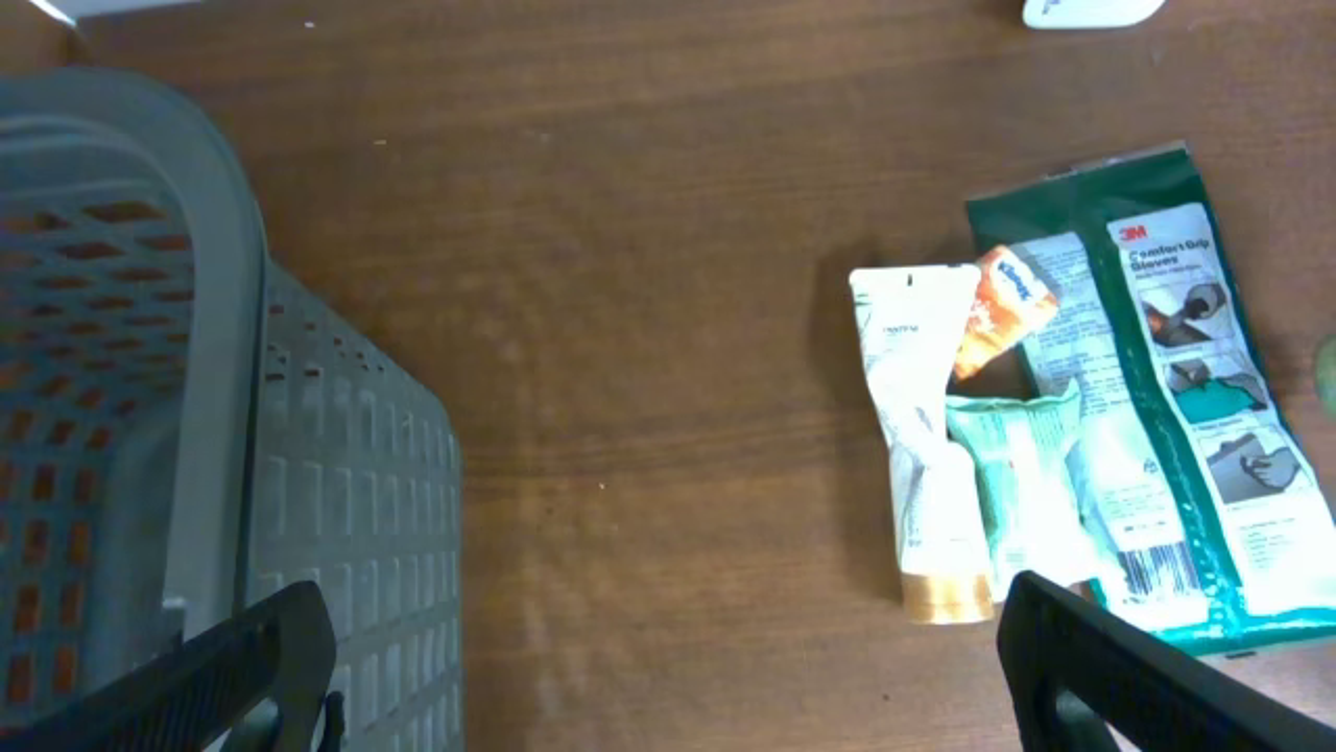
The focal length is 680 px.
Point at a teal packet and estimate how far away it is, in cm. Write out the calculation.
Location: (1195, 479)
Edge pixels: (1082, 167), (1245, 650)
Size in pixels = sqrt((1245 - 1082)^2 + (650 - 167)^2) = 510 px
Real size: about 30.7 cm
Distance from the camera = focal length * real size / size in pixels = 680 * 30.7 / 510 = 40.9 cm
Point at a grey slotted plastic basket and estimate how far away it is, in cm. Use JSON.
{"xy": [230, 460], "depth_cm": 16.6}
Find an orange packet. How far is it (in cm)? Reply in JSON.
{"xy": [1013, 312], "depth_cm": 40.9}
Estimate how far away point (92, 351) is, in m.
0.359
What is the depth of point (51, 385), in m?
0.376
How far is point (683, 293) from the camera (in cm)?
46.1
